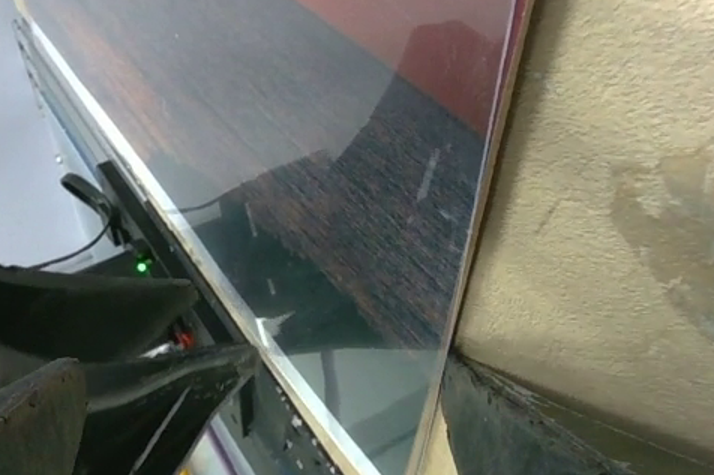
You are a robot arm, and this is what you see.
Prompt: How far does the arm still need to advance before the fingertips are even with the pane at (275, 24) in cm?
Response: 6.8 cm or so.

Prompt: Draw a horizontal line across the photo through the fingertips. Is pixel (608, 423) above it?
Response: No.

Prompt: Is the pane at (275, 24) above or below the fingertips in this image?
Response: In the image, the pane at (275, 24) is above the fingertips.

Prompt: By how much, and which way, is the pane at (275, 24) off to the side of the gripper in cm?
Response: About 0.3 cm to the right.

